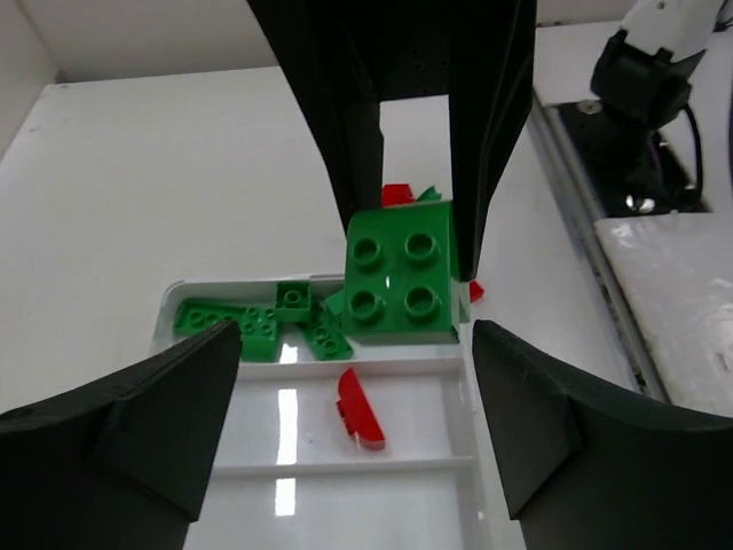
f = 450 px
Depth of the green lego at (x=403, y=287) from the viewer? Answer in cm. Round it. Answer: Approximately 13 centimetres
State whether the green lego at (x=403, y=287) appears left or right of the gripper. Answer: Right
